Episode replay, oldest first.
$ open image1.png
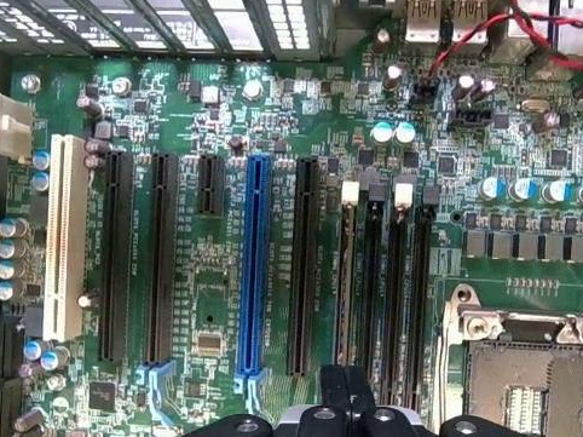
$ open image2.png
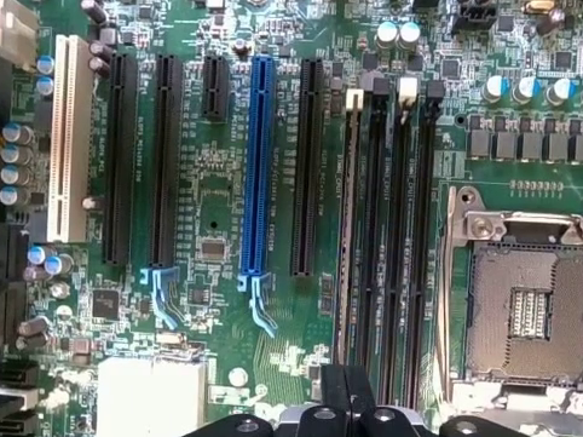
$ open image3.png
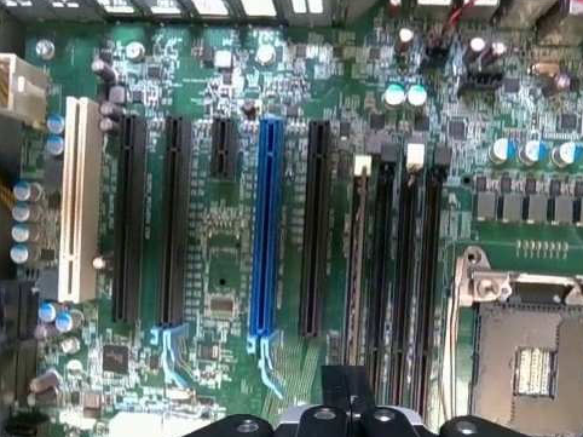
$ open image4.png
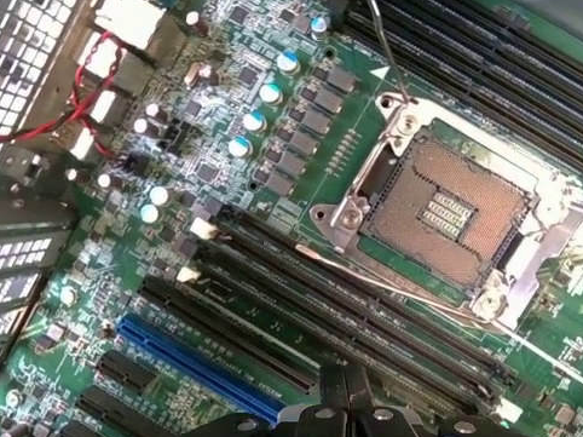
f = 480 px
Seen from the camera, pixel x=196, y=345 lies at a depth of 22 centimetres.
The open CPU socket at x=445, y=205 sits 21 centimetres from the camera.
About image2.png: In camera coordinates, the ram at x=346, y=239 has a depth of 20 centimetres.
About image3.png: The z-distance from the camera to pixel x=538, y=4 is 18 centimetres.
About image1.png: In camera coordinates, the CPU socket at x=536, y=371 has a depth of 19 centimetres.
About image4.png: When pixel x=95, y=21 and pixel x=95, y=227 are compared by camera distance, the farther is pixel x=95, y=227.
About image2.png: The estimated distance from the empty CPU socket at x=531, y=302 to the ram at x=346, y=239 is 8 centimetres.
